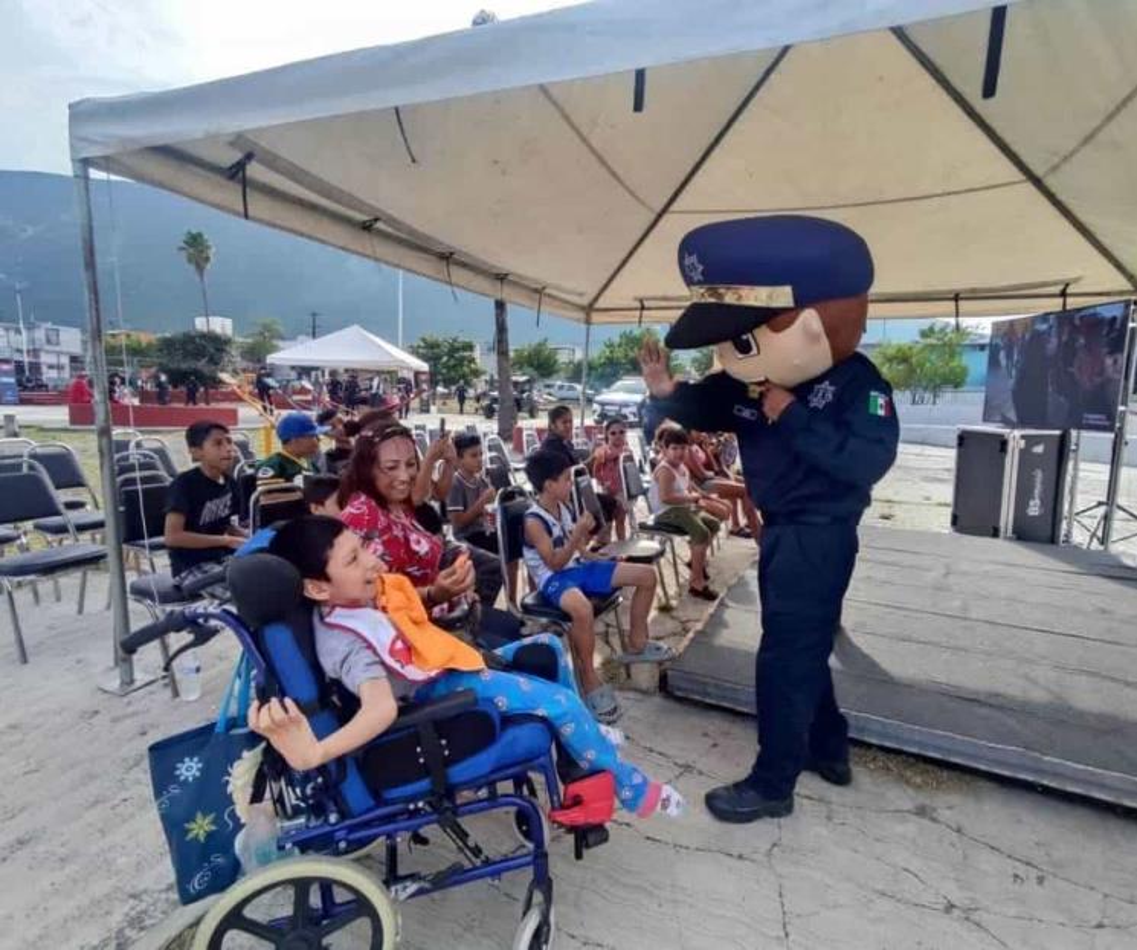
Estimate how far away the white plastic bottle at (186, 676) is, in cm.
316.5
